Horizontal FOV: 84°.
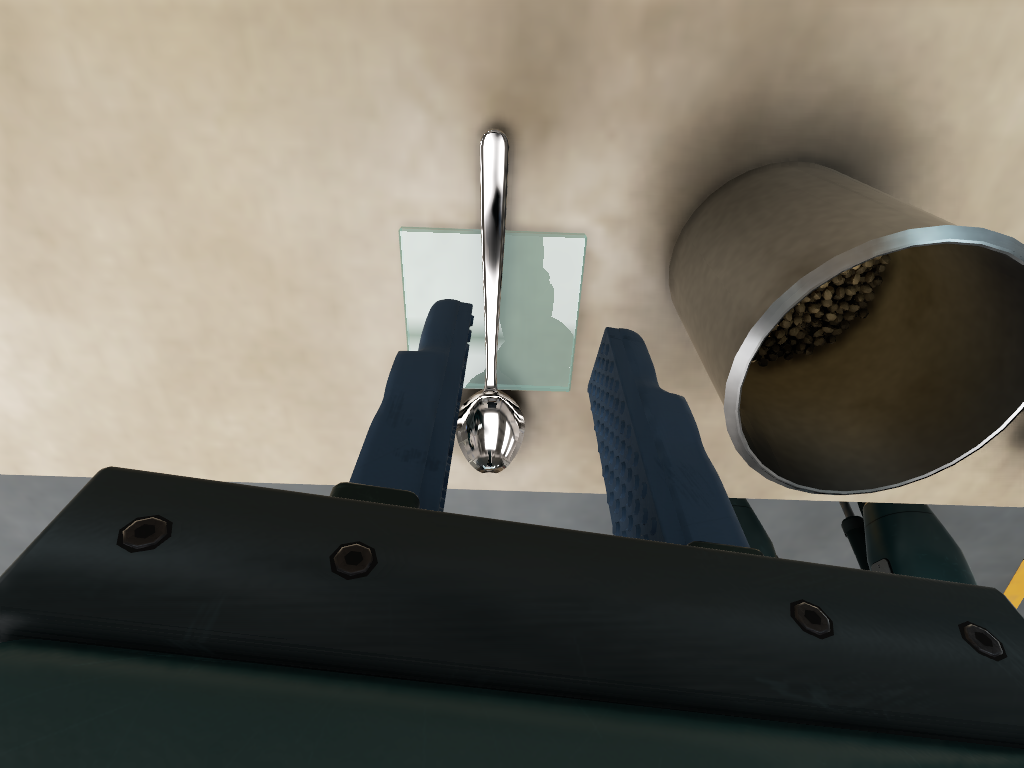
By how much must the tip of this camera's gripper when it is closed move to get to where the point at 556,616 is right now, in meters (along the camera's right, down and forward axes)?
(-0.001, 0.034, -0.095)

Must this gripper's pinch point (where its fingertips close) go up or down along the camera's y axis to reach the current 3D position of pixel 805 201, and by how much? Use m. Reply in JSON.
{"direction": "up", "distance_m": 0.057}

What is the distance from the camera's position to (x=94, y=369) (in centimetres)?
31.7

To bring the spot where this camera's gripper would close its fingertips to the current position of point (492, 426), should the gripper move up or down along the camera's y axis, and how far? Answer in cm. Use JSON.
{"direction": "down", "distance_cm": 3.5}

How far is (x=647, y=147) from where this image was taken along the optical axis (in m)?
0.25

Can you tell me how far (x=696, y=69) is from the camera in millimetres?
234

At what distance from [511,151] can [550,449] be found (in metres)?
0.17

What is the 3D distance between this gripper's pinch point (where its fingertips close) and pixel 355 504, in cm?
9.4

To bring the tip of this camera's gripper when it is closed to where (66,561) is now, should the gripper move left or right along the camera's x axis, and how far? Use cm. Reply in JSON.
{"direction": "left", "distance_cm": 4.7}

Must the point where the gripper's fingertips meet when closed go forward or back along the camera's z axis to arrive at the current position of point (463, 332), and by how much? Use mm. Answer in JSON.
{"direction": "back", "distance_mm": 21}

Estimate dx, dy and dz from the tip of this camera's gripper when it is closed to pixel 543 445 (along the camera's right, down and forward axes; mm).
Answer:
(14, 48, 192)

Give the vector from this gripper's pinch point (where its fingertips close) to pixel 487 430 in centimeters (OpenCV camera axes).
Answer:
(-2.0, 3.8, 18.3)

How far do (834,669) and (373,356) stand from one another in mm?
279

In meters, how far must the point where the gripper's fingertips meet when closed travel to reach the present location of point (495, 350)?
0.14

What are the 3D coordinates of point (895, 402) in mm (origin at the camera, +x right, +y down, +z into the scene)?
(161, 8, 237)

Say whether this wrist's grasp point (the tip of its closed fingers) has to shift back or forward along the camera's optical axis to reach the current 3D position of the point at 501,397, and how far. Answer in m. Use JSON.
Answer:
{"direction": "forward", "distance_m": 0.165}

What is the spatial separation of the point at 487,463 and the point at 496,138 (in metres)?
0.18

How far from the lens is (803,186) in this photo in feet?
0.72

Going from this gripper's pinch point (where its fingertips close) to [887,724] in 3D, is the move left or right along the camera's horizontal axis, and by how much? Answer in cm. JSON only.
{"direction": "right", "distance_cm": 3.1}

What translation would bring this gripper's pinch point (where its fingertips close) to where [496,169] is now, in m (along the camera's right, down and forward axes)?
(-0.013, -0.086, 0.100)
